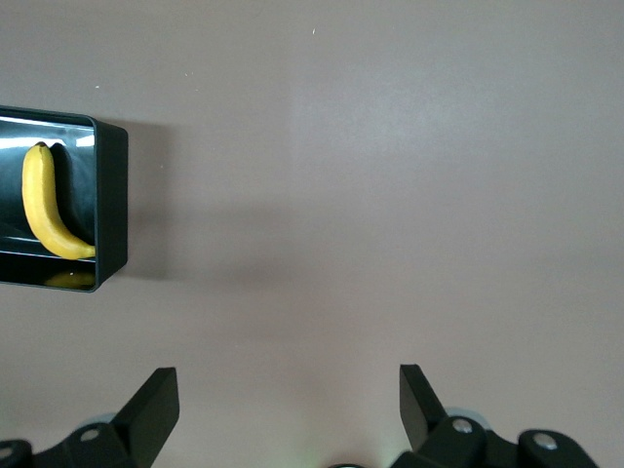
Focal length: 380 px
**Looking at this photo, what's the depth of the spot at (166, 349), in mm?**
approx. 650 mm

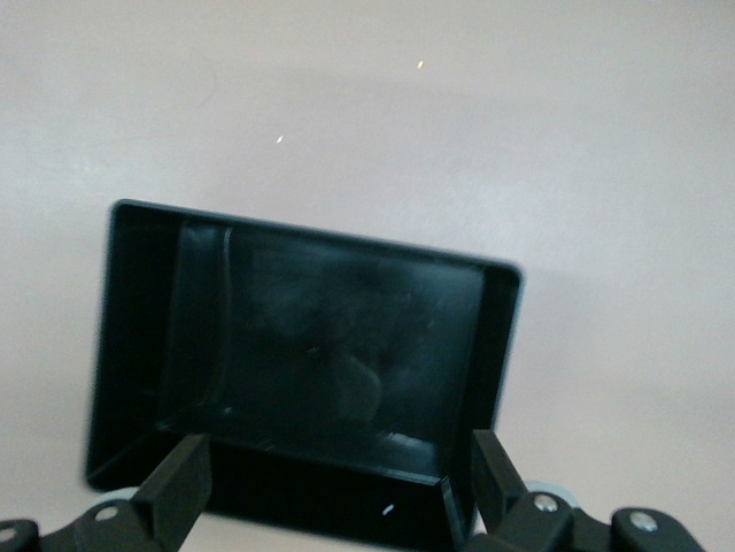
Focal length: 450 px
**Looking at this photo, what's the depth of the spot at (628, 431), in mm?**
approx. 422 mm

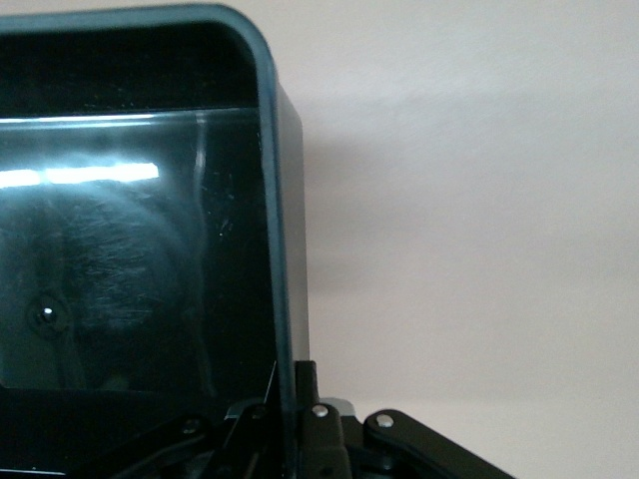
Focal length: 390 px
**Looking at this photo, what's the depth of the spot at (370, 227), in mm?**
approx. 296 mm

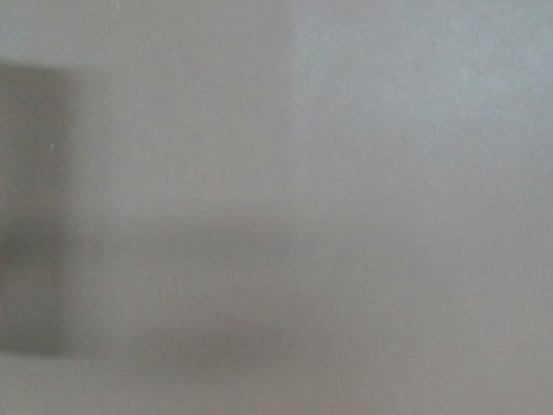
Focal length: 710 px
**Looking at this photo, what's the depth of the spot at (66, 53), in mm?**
approx. 607 mm

